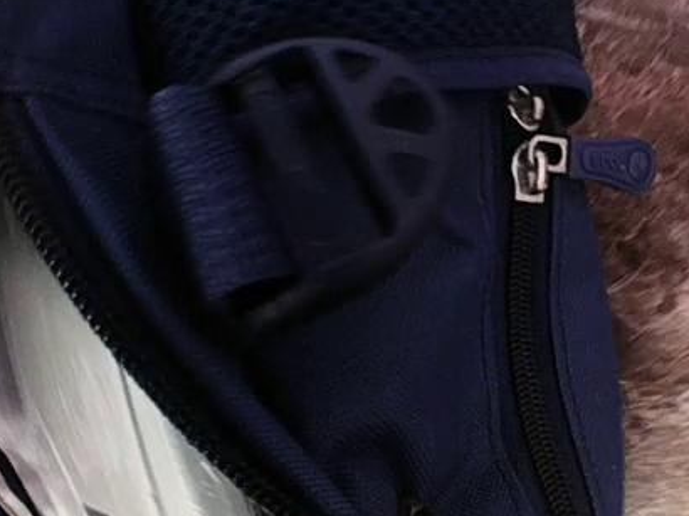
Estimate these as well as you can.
closer: point (647, 247) or point (106, 19): point (106, 19)
estimated 3D distance, point (204, 308) to point (279, 47) (centimeters): 4.7
lens-to-point (326, 44) distance (centimeters): 9.7
estimated 3D distance, point (647, 247) to point (73, 66) (centimeters): 16.4
spatial distance point (106, 19) to point (316, 347) (centimeters): 7.3
